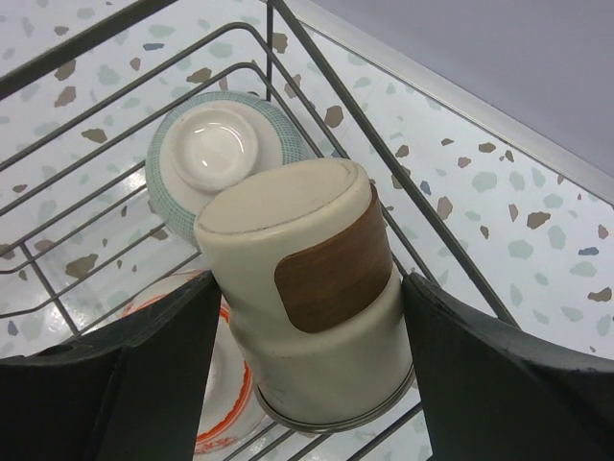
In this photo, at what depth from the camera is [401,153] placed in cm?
29.4

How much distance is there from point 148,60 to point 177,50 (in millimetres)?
25

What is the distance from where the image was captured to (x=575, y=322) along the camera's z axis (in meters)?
0.280

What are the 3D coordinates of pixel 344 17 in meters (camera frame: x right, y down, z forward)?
(0.025, -0.177, 0.304)

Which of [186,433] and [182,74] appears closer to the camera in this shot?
[186,433]

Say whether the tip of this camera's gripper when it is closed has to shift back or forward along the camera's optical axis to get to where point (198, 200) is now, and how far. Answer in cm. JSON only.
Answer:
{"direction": "forward", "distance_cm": 6.1}

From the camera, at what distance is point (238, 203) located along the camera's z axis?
5.05 inches

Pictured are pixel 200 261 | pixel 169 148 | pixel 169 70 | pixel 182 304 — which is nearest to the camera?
pixel 182 304

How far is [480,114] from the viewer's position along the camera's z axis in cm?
30.0

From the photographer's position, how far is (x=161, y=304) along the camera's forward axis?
107mm

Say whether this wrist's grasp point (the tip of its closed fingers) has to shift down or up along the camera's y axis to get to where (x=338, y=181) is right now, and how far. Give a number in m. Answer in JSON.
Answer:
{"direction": "up", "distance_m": 0.035}

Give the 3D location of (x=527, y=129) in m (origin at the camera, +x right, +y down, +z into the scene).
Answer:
(0.170, -0.086, 0.299)

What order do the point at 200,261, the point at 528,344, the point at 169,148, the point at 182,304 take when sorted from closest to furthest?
the point at 528,344
the point at 182,304
the point at 169,148
the point at 200,261

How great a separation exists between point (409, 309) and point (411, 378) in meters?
0.031

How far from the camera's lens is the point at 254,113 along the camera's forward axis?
0.222 m

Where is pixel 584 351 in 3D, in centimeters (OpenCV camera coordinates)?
(20.1, 8.6, 27.7)

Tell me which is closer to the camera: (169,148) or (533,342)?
(533,342)

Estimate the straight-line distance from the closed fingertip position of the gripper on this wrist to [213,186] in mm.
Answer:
87

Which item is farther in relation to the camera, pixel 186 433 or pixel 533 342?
pixel 186 433

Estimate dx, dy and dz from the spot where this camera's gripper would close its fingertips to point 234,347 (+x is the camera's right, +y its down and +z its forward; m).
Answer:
(-0.041, 0.041, 0.050)

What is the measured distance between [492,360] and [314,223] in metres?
0.055

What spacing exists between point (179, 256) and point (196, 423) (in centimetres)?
17.6

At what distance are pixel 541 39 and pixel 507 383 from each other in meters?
0.250

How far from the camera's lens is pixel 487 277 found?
11.12 inches

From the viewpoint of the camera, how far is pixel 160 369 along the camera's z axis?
9.1 cm

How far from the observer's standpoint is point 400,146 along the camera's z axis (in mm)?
294

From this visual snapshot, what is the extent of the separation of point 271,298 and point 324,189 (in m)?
0.037
